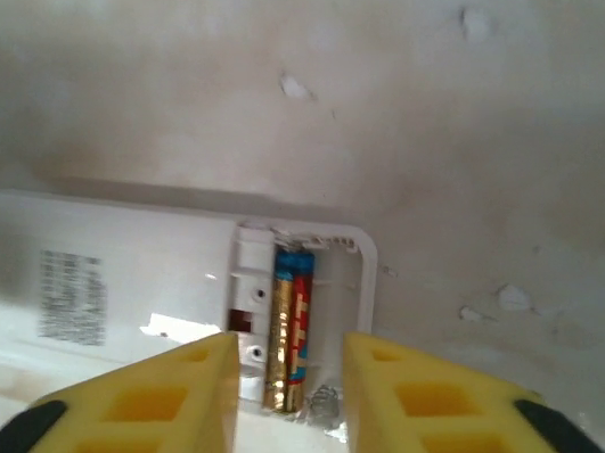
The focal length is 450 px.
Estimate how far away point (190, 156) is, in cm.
13.6
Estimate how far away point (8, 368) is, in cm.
15.2
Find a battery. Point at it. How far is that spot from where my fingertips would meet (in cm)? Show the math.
Where the fingertips would meet: pixel (291, 355), depth ≈ 9.3 cm
Battery: pixel (279, 340), depth ≈ 11.5 cm
Ahead = object depth - fingertip depth = 11.5 - 9.3 = 2.2 cm
Right of the fingertips ≈ -0.3 cm
Down from the fingertips ≈ 0.5 cm
Total distance = sqrt(ahead^2 + right^2 + down^2) = sqrt(2.2^2 + (-0.3)^2 + 0.5^2) = 2.3 cm
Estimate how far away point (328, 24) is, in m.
0.127
